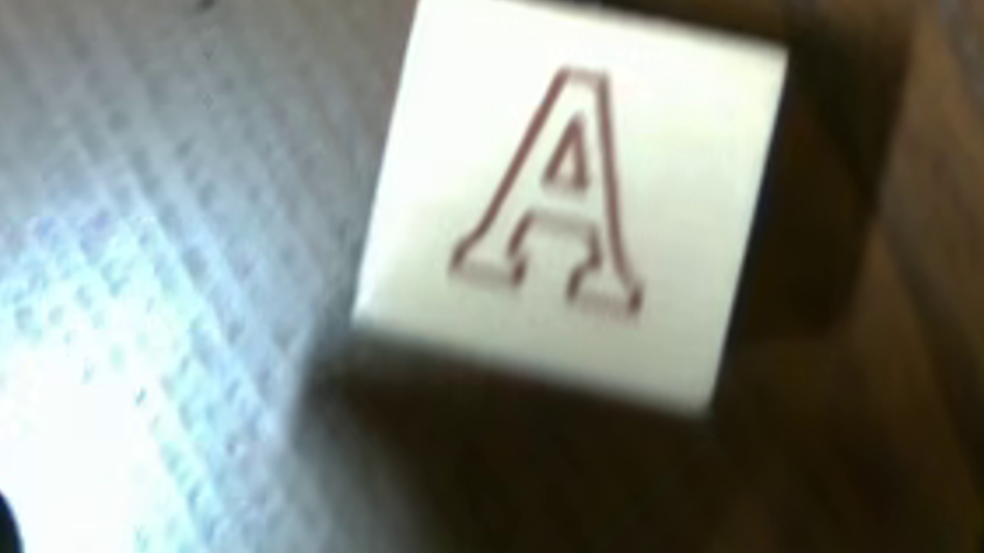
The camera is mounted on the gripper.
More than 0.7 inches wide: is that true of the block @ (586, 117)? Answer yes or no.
Yes.
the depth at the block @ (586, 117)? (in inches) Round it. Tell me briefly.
Approximately 4 inches.
